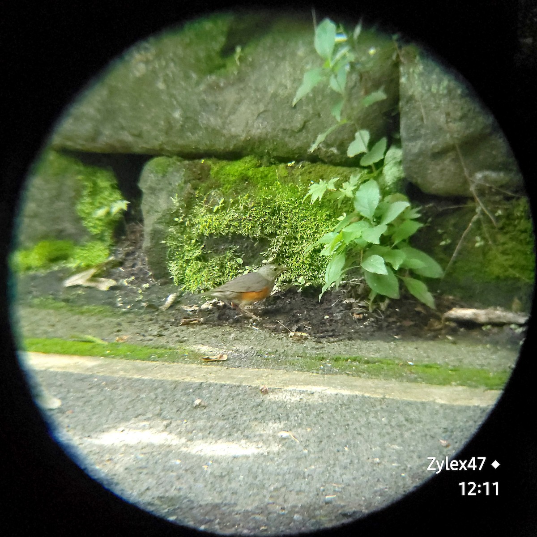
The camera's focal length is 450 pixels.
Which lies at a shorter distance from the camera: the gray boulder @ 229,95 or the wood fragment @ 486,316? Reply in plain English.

For the gray boulder @ 229,95 versus the wood fragment @ 486,316, closer to the camera is the wood fragment.

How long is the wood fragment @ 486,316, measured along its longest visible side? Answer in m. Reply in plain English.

In real life, the wood fragment @ 486,316 is about 0.202 m long.

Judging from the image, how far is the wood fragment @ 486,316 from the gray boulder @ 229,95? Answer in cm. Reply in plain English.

The wood fragment @ 486,316 and the gray boulder @ 229,95 are 97.3 cm apart.

